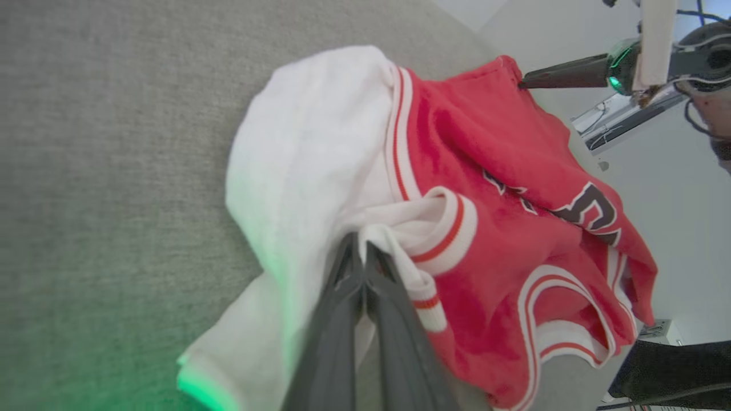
(1) For this image, is the camera closer to pixel (77, 202) or not, when compared with pixel (235, 96)?
Solution: yes
(2) Which of pixel (605, 322) and pixel (538, 39) is the camera farther from? Answer in a sentence.
Solution: From the camera's viewpoint, the farther of pixel (605, 322) and pixel (538, 39) is pixel (538, 39).
(3) Where along the depth axis is pixel (561, 189), counting from the camera in cm? Answer in a sentence.
Solution: Seen from the camera, pixel (561, 189) lies at a depth of 20.1 centimeters.
(4) depth of pixel (169, 206)
In cm, please. Answer in a sentence.
Solution: Pixel (169, 206) appears at a camera distance of 8.1 centimeters.
(5) What is the distance between the camera and pixel (270, 286) in cm? Answer in a sentence.
Solution: Pixel (270, 286) lies at roughly 8.3 centimeters from the camera.
(6) I need the actual distance from pixel (235, 96) to pixel (169, 206), not the on-screen one. In cm, please. Answer in a sentence.
Solution: Measured point to point, pixel (235, 96) and pixel (169, 206) are 4.8 centimeters apart.
